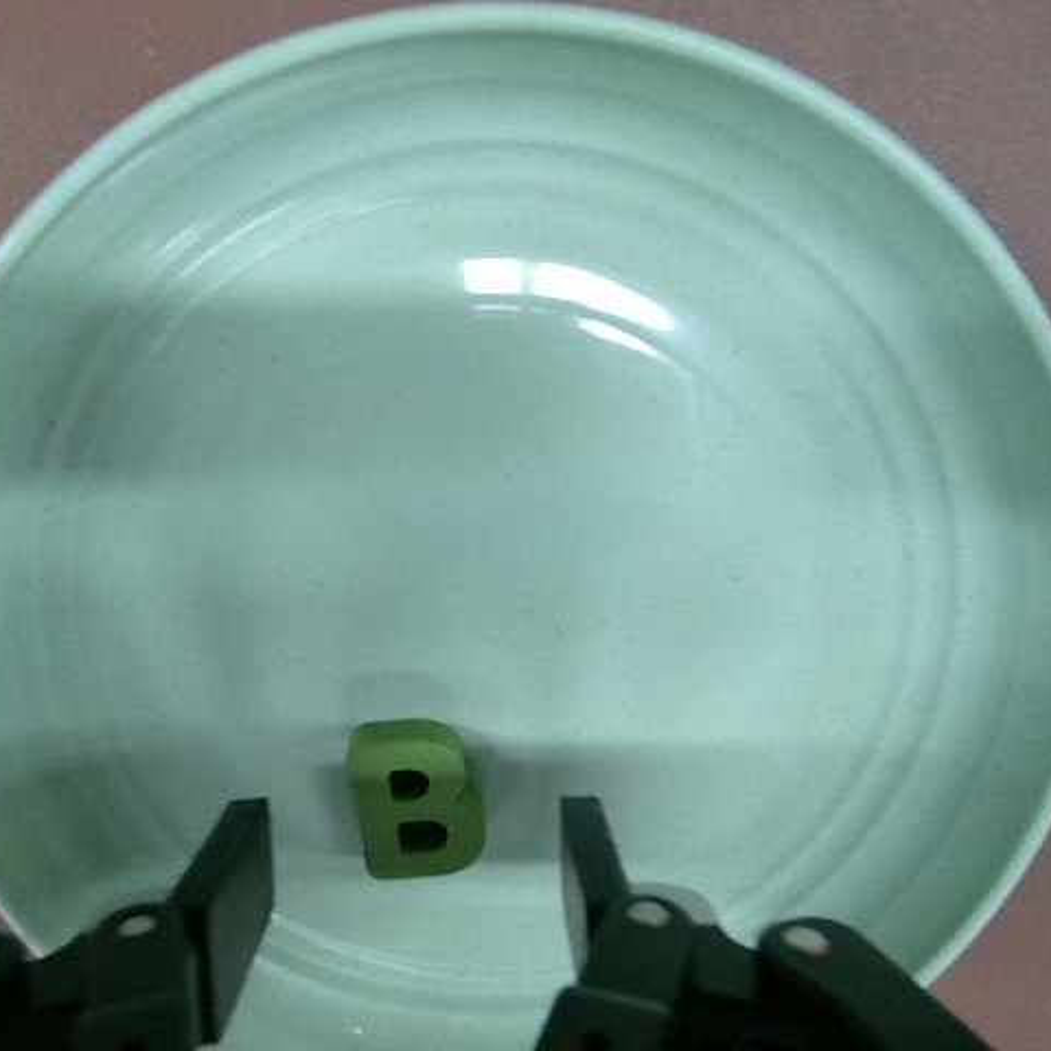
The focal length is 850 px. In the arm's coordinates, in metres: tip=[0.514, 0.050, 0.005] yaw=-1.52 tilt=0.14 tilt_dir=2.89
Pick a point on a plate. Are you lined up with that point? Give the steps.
Plate: at (487, 395)
Where the gripper would land: (413, 837)
Gap right in the image ≈ 0.014 m
Gap up in the image ≈ 0.084 m
Image right, in the arm's axes = (cos(yaw), sin(yaw)) = (cos(-1.52), sin(-1.52)) = (0.051, -0.999)
Image up, in the arm's axes = (-sin(yaw), cos(yaw)) = (0.999, 0.051)
Move = gap right · image right + gap up · image up = 0.014 · (0.051, -0.999) + 0.084 · (0.999, 0.051) = (0.085, -0.010) m
Goal = tip + move = (0.514, 0.050) + (0.085, -0.010) = (0.599, 0.040) m
Length of the move = √(0.085² + (-0.010)²) = 0.086 m
Lined up (within 0.02 m)? 0.086 ≥ 0.02, so no
